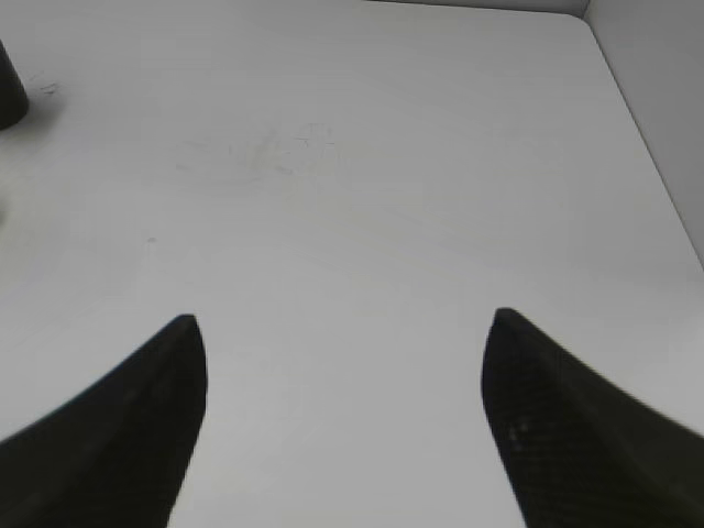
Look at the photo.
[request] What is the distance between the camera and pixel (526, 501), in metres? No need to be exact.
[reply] 0.10 metres
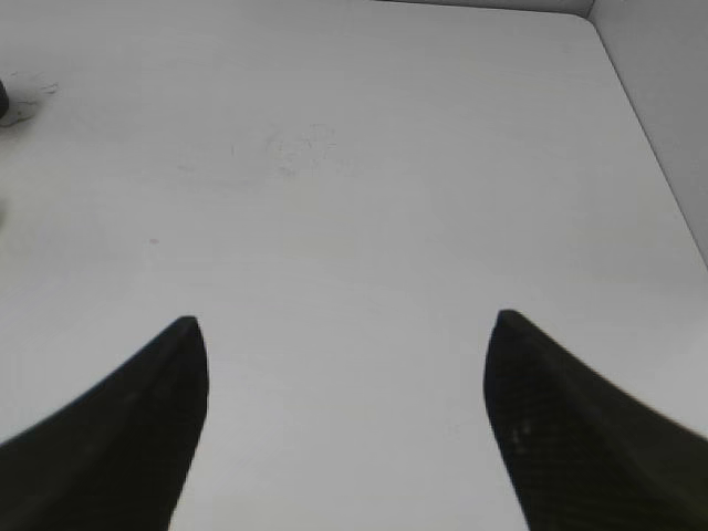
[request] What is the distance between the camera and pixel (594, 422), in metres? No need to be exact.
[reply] 0.08 metres
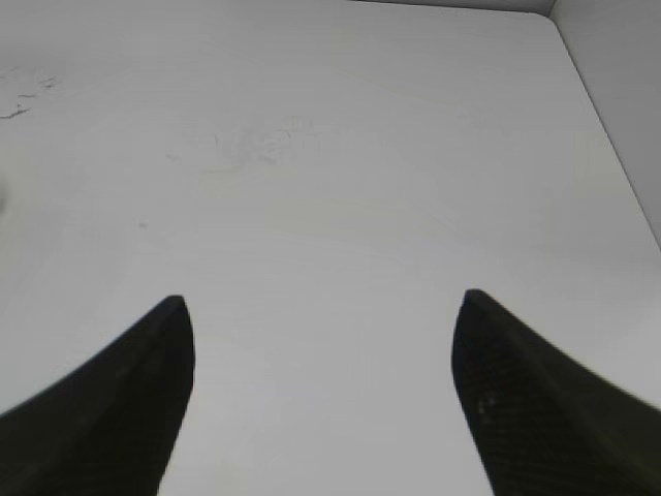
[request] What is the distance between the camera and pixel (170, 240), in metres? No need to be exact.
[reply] 0.39 metres
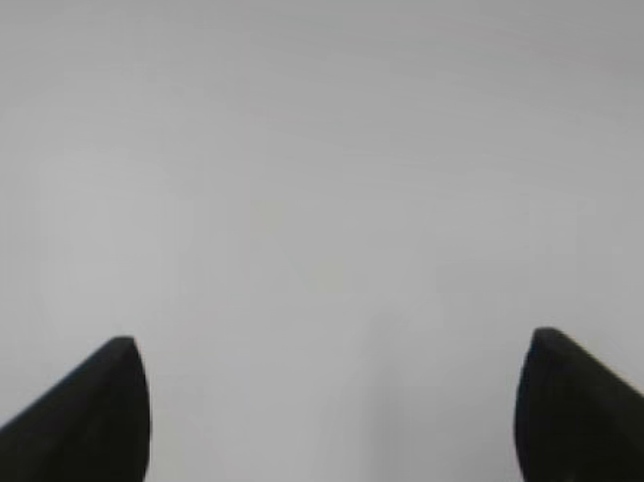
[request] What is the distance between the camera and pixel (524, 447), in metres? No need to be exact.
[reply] 0.12 metres
